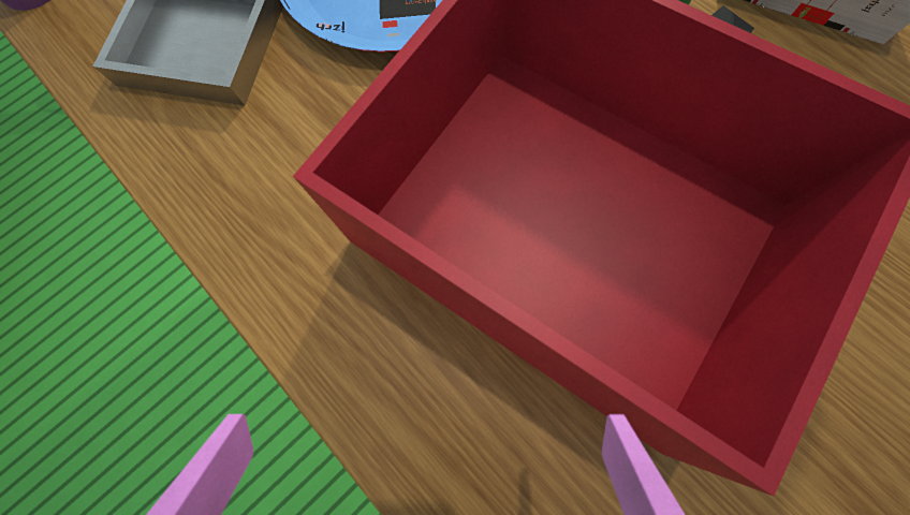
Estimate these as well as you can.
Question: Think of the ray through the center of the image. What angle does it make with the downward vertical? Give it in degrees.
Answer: 16°

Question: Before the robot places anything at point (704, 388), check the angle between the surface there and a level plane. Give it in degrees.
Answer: 90°

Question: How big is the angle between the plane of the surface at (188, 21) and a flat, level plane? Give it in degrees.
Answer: 0°

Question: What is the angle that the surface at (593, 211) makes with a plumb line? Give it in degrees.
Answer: 90°

